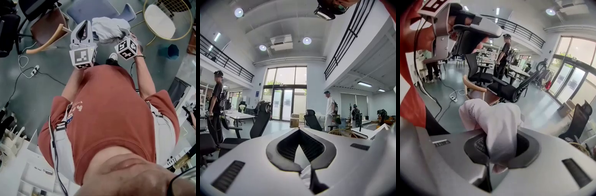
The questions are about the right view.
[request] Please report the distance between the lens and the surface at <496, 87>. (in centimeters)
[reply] 104.8 cm
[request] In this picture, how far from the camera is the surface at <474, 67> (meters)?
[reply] 1.292 m
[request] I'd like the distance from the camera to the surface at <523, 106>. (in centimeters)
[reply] 169.8 cm
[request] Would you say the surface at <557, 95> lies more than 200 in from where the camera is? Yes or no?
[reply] No
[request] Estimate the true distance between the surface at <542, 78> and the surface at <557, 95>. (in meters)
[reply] 1.603 m
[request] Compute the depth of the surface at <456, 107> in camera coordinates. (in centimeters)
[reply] 113.4 cm
